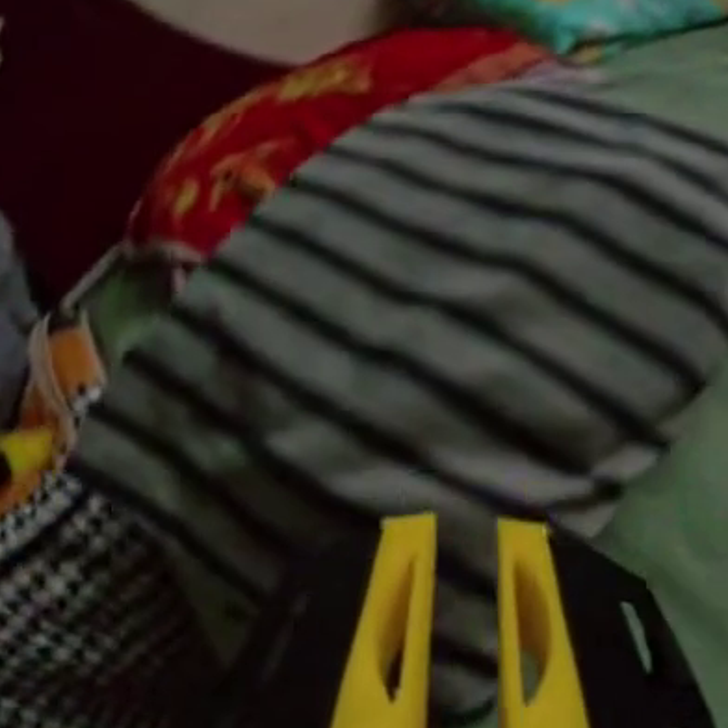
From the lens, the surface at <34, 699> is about 63.0 centimeters away.
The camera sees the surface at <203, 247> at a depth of 65.4 centimeters.
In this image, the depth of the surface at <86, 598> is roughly 64.9 centimeters.
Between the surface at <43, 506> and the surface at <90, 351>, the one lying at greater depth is the surface at <90, 351>.
